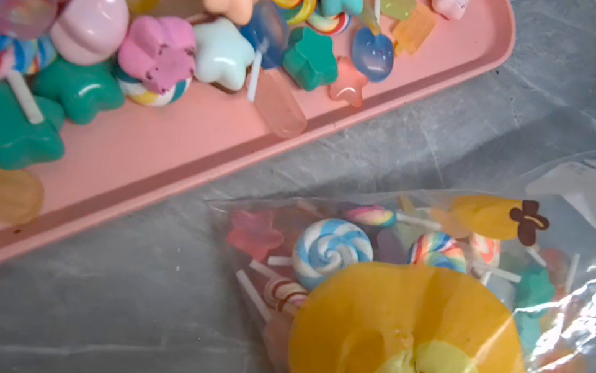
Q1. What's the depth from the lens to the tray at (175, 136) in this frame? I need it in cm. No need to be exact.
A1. 16 cm.

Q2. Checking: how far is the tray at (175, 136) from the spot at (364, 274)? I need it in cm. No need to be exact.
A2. 8 cm.

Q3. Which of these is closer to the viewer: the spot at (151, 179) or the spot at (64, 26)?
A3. The spot at (64, 26).

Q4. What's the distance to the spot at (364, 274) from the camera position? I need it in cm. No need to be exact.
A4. 13 cm.

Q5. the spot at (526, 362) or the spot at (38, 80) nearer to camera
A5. The spot at (526, 362).

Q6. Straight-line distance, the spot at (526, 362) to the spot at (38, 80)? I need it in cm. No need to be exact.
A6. 17 cm.

